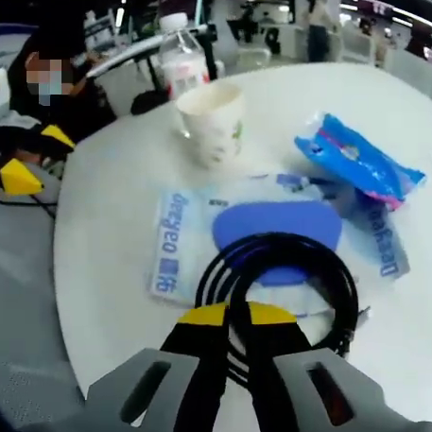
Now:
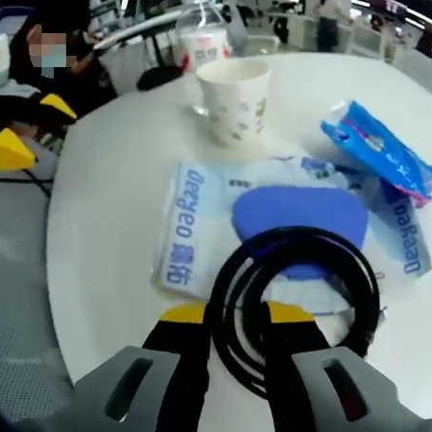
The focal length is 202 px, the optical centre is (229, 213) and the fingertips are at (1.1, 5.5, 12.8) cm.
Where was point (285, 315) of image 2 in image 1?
[266, 316]
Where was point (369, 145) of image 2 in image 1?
[344, 154]
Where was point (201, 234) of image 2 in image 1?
[185, 249]
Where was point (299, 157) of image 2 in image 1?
[274, 174]
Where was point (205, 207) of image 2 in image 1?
[187, 225]
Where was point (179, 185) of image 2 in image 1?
[164, 208]
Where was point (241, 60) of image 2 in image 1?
[216, 87]
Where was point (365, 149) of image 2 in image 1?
[339, 160]
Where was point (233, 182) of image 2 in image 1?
[213, 202]
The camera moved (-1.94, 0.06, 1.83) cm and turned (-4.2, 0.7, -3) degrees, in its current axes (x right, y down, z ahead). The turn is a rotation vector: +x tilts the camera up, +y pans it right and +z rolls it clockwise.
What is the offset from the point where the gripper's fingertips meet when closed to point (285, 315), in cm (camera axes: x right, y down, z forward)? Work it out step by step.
In image 1: (266, 316)
Lens distortion: too large to triangulate
Depth by eye: about 8.3 cm
Right of the camera: about 2.6 cm
Down from the camera: about 4.7 cm
Offset = (right, down, depth) - fingertips = (2.6, 4.7, 8.3) - (1.1, 5.5, 12.8) = (1.5, -0.8, -4.5) cm
Would closing now pinch that exact spot? maybe
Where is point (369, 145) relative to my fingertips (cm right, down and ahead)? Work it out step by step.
In image 1: (344, 154)
Lens distortion: too large to triangulate
Depth by eye: about 15.5 cm
Right of the camera: about 13.7 cm
Down from the camera: about -6.8 cm
Offset = (right, down, depth) - fingertips = (13.7, -6.8, 15.5) - (1.1, 5.5, 12.8) = (12.6, -12.3, 2.7) cm
Would closing now pinch that exact spot? no
